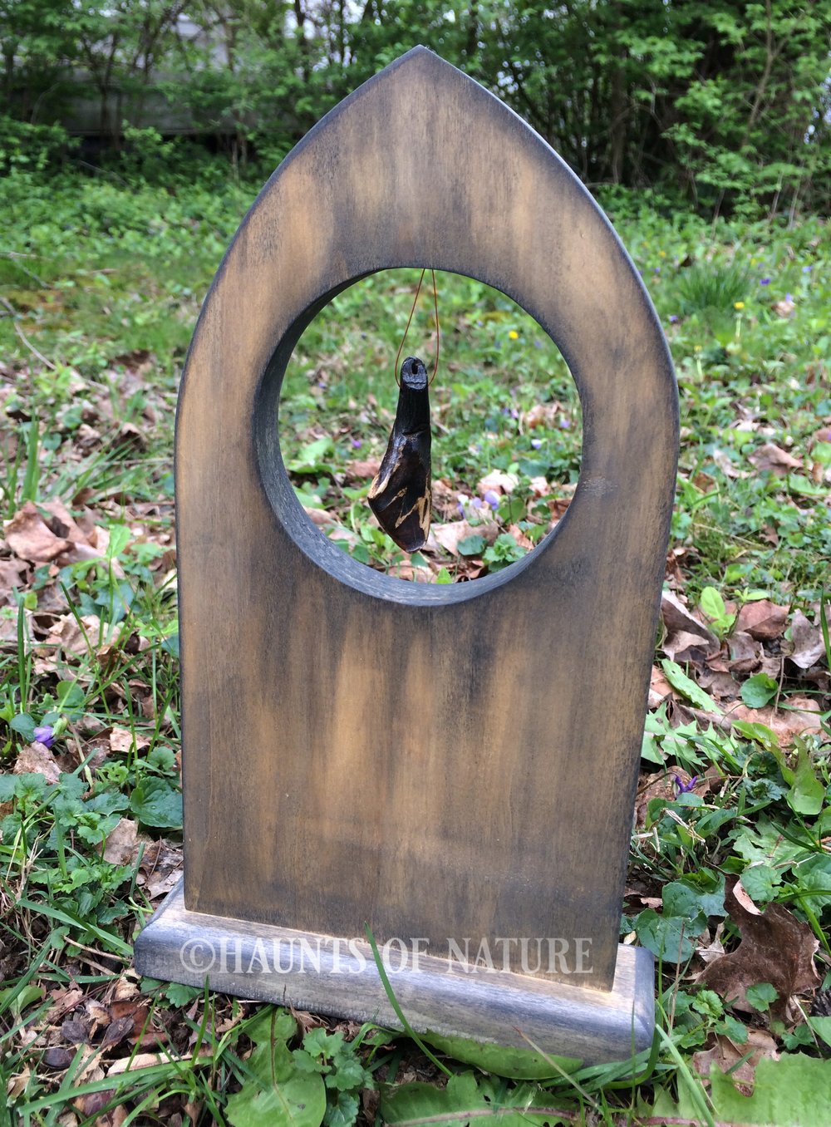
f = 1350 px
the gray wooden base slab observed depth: 58.9cm
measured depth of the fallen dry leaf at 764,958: 59.5cm
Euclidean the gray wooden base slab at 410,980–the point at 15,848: 20.2cm
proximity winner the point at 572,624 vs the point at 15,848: The point at 572,624
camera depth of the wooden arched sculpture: 56.7cm
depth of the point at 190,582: 57.9cm
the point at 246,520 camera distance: 56.5cm
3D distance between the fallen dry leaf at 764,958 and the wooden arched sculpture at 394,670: 21.0cm
